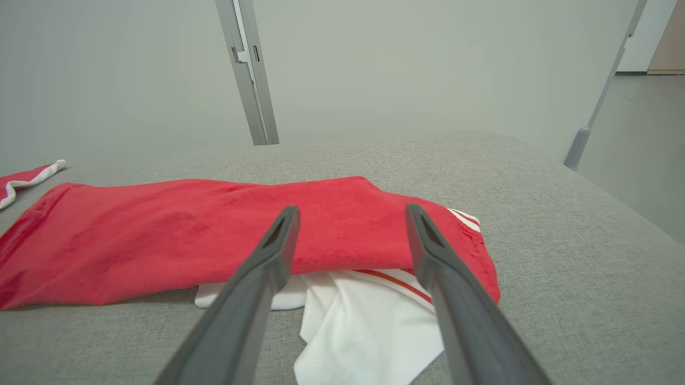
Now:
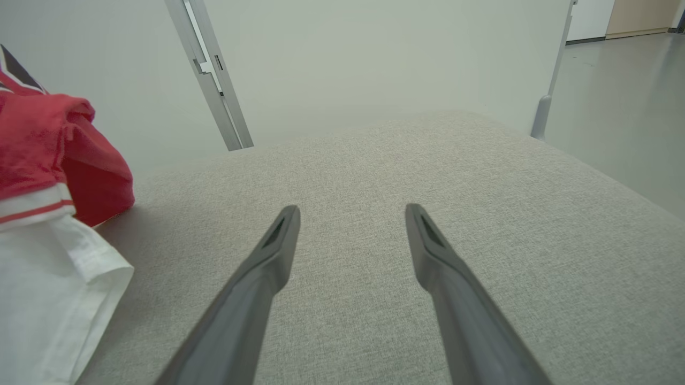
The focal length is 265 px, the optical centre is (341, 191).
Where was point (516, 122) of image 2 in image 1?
[550, 150]
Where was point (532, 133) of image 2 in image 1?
[565, 163]
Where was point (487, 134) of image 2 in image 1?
[531, 164]
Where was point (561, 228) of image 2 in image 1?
[615, 285]
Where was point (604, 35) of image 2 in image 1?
[646, 70]
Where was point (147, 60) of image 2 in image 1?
[186, 42]
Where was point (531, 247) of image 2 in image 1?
[582, 303]
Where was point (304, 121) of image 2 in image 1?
[333, 122]
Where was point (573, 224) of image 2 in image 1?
[628, 283]
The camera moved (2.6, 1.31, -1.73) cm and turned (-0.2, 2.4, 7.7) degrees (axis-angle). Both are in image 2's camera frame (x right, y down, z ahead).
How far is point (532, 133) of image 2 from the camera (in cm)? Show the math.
Match in image 1: (565, 163)
Lens distortion: small
Without the rotation = (565, 163) rotated by (0.2, -2.4, -7.7) degrees = (541, 135)
Parallax in x = 541 - 532 = 9 px, too small to triangulate
Estimated depth ≈ 92.9 cm
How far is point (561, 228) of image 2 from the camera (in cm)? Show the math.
Match in image 1: (615, 285)
Lens distortion: too large to triangulate
Estimated depth ≈ 23.1 cm
